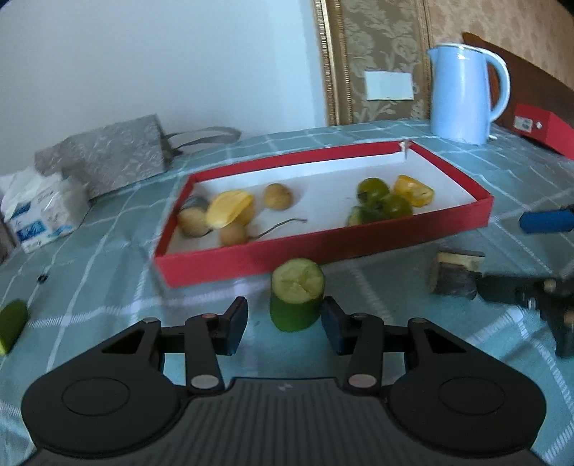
Input: What's the spatial distance between the red box at (190, 267) and the green cucumber stub at (297, 282), in mm? Roughly is fine. Number only.
Output: 92
Input: The green cucumber stub at (297, 282) width, in mm? Roughly is fine. Number only.
Output: 28
Input: Which sits in front relative to the camera, the red box at (190, 267) or the green cucumber stub at (297, 282)?
Output: green cucumber stub
